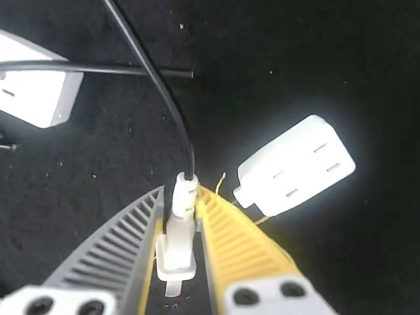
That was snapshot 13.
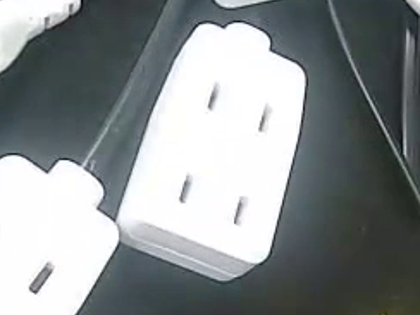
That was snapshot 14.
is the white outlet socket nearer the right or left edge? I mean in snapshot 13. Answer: Left
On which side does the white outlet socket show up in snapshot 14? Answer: Left
